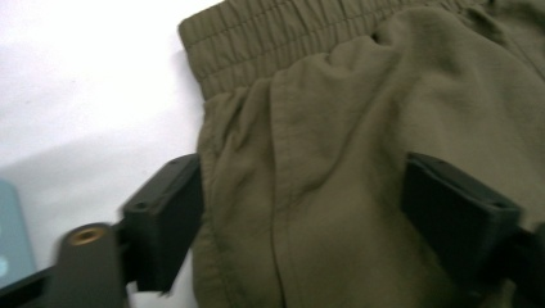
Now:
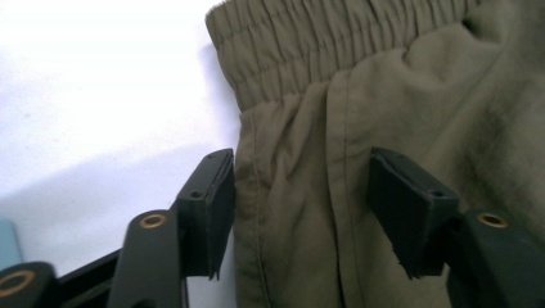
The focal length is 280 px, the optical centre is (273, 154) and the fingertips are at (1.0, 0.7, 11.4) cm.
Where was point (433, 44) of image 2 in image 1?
[349, 50]
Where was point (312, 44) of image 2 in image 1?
[259, 49]
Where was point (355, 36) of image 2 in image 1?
[291, 43]
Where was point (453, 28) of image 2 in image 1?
[364, 39]
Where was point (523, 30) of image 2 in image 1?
[414, 40]
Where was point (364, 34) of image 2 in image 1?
[297, 42]
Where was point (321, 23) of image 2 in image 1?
[266, 33]
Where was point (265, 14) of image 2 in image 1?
[223, 26]
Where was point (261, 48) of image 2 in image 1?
[220, 51]
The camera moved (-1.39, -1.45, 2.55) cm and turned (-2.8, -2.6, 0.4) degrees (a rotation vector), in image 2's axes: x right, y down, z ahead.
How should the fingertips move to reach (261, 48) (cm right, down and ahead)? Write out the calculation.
Same point in image 1: (220, 51)
Lens distortion: small
Corrected for the turn = (220, 51) rotated by (2.8, 2.6, -0.4) degrees = (231, 36)
Parallax in x = 231 − 261 = -30 px
Pixels from centre = 231 − 273 = -42 px
Depth = (focal length × move right − pixels from centre × move ahead) ÷ parallax = (280 × (-1.39) − (-42) × 2.55) ÷ (-30) = (-389.2 − (-107.1)) ÷ (-30) = -282.1 ÷ (-30) = 9.4 cm
Right of the camera = (x − centre x) × depth ÷ focal length = (261 − 273) × 9.4 ÷ 280 = -0.4 cm
Down from the camera = (y − centre y) × depth ÷ focal length = (48 − 154) × 9.4 ÷ 280 = -3.6 cm
Offset = (right, down, depth) − fingertips = (-0.4, -3.6, 9.4) − (1.0, 0.7, 11.4) = (-1.4, -4.3, -2.0) cm
Would the fingertips close on that exact spot? no
